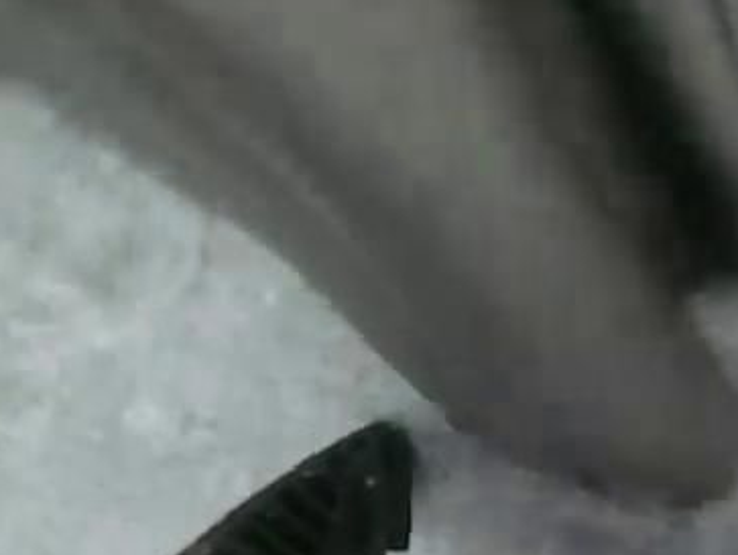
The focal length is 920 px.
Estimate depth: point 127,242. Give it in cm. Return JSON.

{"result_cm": 11.2}

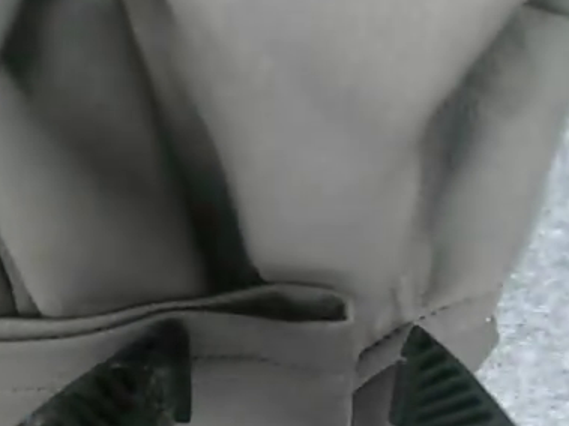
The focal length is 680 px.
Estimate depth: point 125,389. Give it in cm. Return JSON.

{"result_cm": 11.0}

